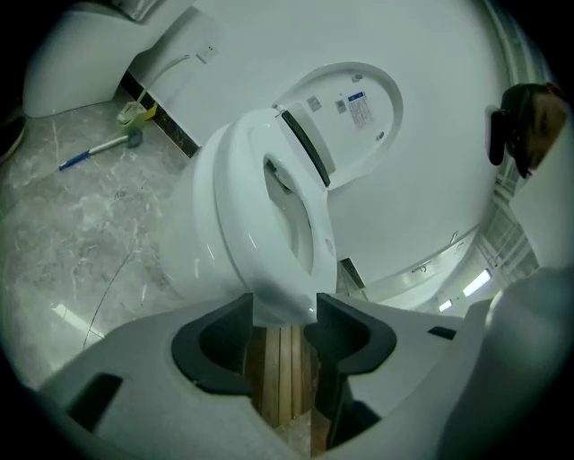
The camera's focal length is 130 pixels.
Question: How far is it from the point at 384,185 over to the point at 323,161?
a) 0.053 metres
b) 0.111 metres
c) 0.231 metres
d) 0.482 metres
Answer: d

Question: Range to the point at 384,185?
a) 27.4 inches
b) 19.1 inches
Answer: a

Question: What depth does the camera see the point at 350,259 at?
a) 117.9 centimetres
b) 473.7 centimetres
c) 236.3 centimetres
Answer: a

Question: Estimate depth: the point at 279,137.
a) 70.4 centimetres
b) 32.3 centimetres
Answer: b

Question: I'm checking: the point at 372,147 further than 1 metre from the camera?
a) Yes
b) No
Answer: b

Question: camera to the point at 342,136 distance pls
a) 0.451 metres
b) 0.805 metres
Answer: a

